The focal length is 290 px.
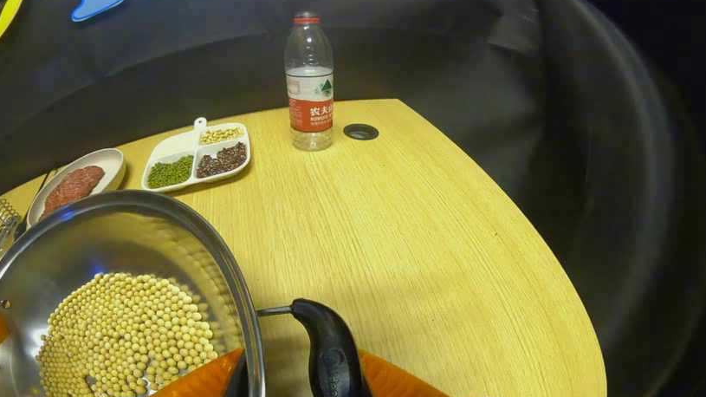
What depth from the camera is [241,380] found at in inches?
3.24

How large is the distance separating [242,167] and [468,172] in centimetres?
30.6

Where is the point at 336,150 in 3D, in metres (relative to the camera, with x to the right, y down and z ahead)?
(-0.021, -0.078, 0.392)

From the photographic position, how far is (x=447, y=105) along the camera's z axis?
583mm

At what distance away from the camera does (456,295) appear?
226mm

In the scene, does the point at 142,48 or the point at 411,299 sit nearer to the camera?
the point at 411,299

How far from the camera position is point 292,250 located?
250 millimetres

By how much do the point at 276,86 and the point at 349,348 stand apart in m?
0.497

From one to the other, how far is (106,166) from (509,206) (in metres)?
0.637

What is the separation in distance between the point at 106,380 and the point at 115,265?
0.373 ft

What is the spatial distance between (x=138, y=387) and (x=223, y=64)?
517 mm

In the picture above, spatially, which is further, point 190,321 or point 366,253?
point 366,253

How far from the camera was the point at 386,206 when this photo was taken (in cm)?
30.6

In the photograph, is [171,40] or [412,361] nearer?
[412,361]

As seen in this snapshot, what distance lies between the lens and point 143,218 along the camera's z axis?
0.156 m

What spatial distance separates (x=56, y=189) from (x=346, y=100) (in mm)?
573

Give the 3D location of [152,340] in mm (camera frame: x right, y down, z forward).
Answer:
(-138, 111, 132)

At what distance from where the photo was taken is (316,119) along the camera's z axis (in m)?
0.353

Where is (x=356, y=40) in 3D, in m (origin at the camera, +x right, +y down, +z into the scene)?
(0.026, -0.334, 0.440)

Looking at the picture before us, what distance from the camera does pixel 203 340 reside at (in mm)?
142

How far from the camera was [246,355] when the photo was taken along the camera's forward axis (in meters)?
0.092
